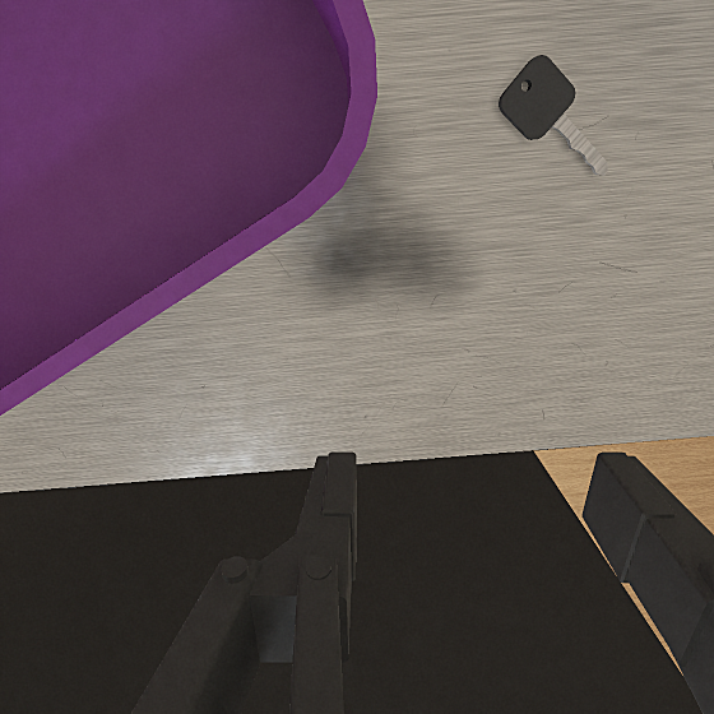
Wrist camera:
(1) I want to know how far the key located at [547, 109] is from pixel [259, 454].
Options: 204 millimeters | 317 millimeters
Solution: 204 millimeters
(2) What depth does the camera see the key located at [547, 109] at?
Options: 105 millimeters | 174 millimeters
Solution: 174 millimeters
(3) Based on this photo, what's the distance between pixel [96, 607] and pixel [529, 263]?
Options: 671 millimeters | 2870 millimeters | 1388 millimeters
Solution: 671 millimeters
(4) What's the depth of pixel [259, 454] in this frame?
Options: 470 millimeters | 238 millimeters
Solution: 238 millimeters
(5) Which one is less deep in the scene, pixel [454, 37] or pixel [529, 263]?
Options: pixel [454, 37] | pixel [529, 263]
Solution: pixel [454, 37]
